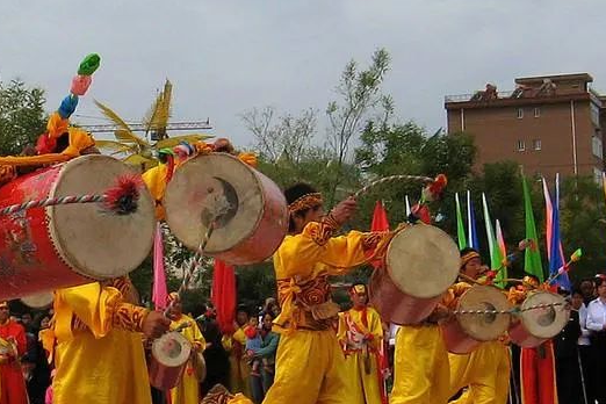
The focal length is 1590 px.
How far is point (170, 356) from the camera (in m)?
10.398
